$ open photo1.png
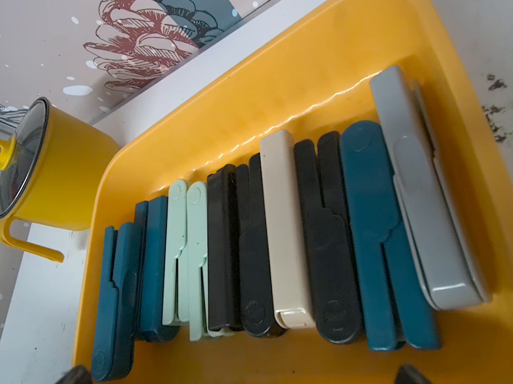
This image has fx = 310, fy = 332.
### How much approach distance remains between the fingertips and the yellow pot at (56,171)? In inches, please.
12.6

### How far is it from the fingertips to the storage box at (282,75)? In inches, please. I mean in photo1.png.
8.7

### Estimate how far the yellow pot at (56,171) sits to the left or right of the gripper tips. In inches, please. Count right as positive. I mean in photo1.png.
-9.8

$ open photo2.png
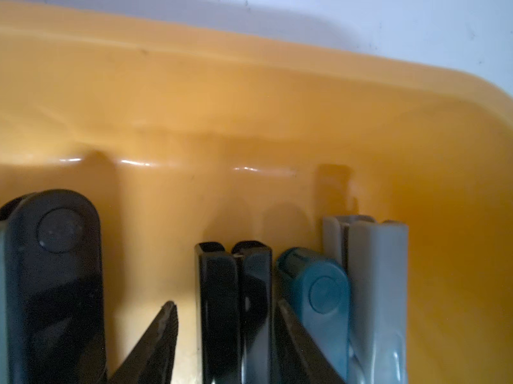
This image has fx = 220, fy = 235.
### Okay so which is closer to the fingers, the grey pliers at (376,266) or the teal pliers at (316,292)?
teal pliers

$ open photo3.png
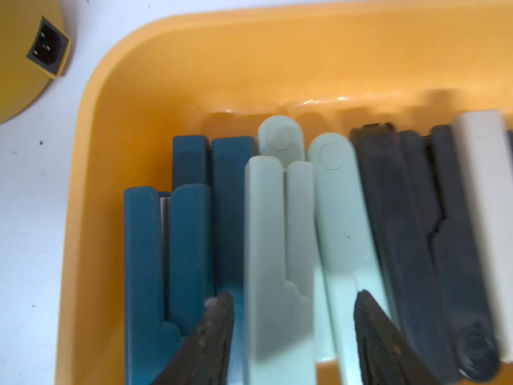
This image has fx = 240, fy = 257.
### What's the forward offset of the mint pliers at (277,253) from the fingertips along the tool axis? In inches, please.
1.0

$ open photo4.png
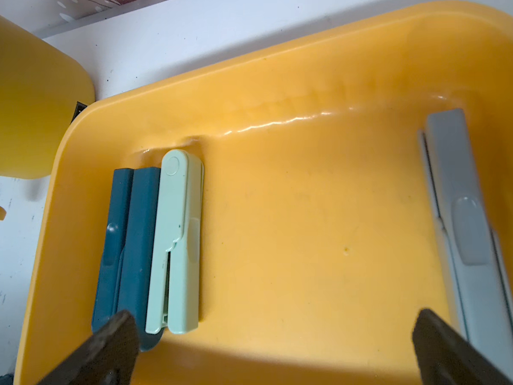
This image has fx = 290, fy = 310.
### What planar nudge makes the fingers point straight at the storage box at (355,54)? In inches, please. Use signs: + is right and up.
[2.0, 2.5]

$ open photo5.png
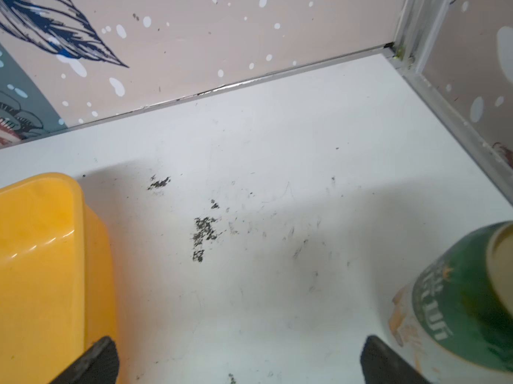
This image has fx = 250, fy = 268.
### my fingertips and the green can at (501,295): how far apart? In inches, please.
3.9

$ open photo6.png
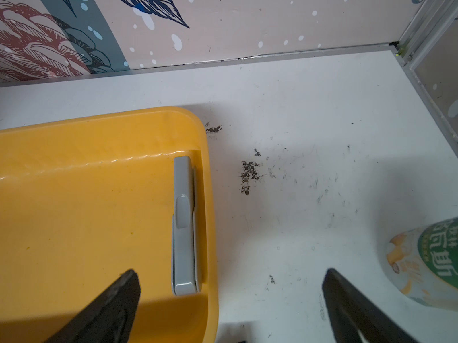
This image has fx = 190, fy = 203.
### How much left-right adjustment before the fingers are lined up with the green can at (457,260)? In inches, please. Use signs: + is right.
6.2

